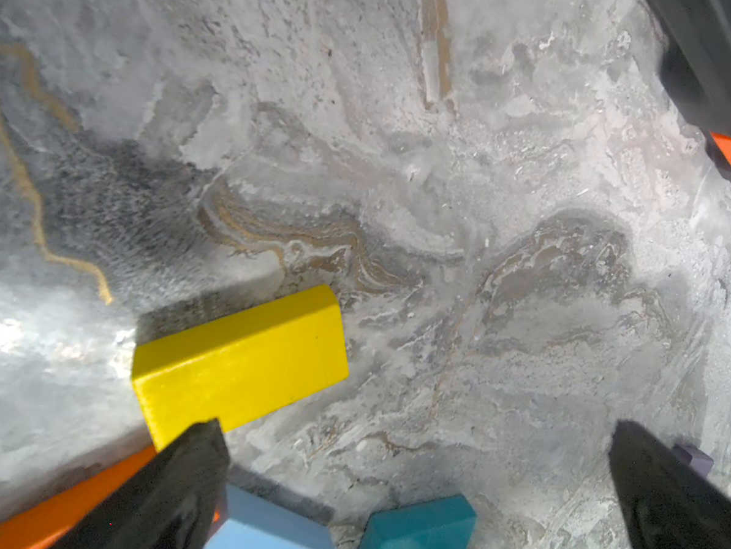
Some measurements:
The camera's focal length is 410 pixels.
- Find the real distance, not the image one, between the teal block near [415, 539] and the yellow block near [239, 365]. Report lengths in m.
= 0.134
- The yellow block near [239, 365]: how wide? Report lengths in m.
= 0.033
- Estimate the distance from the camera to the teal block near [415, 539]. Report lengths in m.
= 0.195
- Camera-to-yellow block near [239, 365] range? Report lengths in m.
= 0.125
